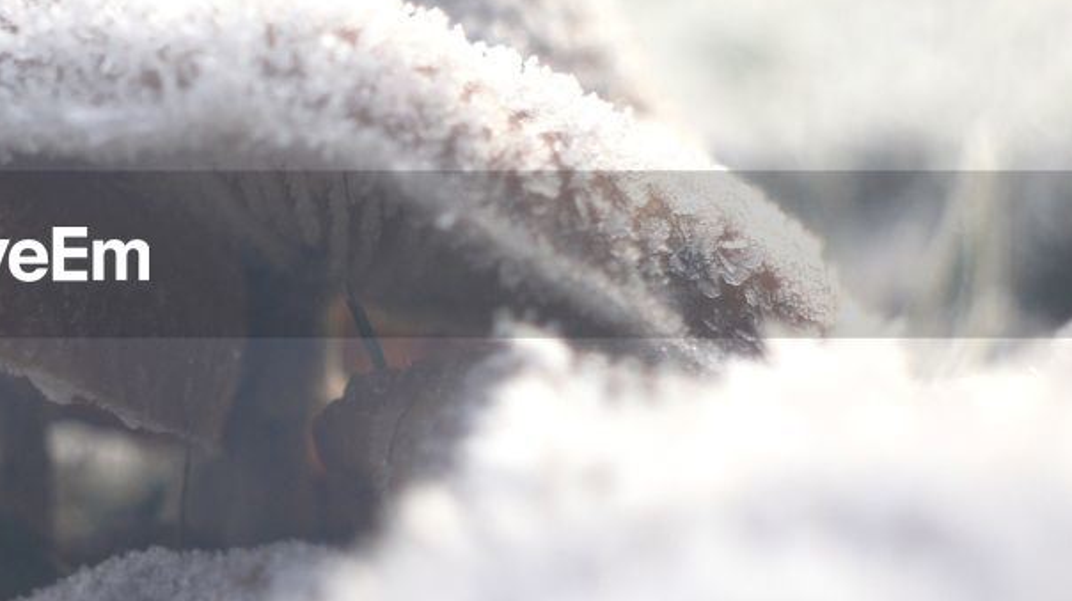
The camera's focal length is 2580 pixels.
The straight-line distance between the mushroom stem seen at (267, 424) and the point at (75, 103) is 32 mm.
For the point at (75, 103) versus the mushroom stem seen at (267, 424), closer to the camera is the point at (75, 103).
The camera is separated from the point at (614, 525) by 98 mm.
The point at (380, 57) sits 112 mm from the camera.
